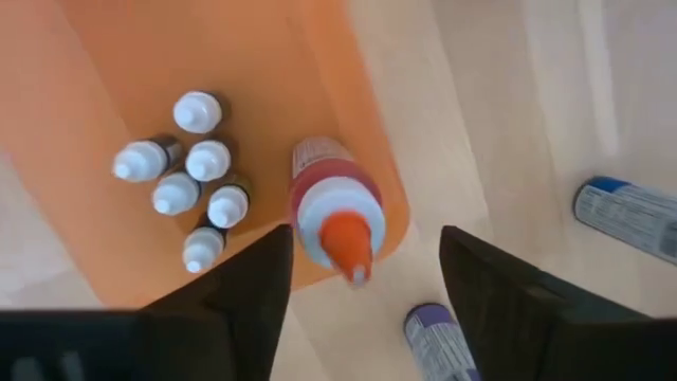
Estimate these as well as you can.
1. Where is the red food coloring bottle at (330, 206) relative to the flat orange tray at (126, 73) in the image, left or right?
right
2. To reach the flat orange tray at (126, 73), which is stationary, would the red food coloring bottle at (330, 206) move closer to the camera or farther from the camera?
farther
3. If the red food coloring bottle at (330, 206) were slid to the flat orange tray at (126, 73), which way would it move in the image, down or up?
up
